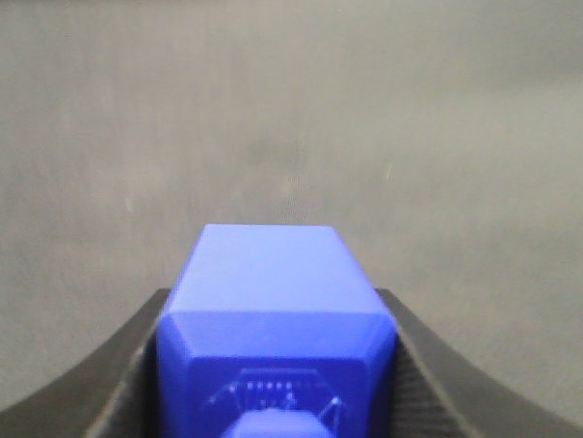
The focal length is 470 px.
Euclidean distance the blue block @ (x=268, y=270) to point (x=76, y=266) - 13.2 inches
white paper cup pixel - white paper cup not visible
